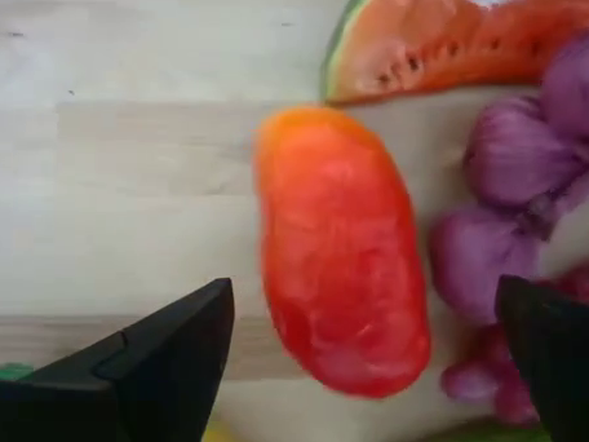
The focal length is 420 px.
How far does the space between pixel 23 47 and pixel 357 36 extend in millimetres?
148

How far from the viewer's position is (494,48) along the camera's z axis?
181 mm

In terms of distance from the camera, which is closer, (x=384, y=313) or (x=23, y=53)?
(x=384, y=313)

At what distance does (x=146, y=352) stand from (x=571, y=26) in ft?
0.692

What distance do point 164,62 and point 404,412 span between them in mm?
202

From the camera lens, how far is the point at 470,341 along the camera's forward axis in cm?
19.8

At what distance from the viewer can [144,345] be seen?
7.1cm

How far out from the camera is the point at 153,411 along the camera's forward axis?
0.069 m

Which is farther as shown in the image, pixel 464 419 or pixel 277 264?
pixel 464 419

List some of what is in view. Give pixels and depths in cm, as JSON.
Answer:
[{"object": "watermelon slice", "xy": [465, 34], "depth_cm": 17.7}, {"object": "oblong red fruit", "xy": [342, 246], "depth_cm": 15.1}]

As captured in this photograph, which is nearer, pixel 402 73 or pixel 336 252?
pixel 336 252

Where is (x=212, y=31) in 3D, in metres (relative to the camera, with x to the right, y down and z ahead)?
(-0.037, -0.087, 0.195)

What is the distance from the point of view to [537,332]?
8.4 cm

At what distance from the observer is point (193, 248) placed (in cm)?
19.9

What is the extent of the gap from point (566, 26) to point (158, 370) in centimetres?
21.0

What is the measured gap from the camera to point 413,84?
19.0cm

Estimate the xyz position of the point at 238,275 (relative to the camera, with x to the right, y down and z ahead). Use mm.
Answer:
(-26, 26, 199)

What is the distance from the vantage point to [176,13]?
0.640 feet
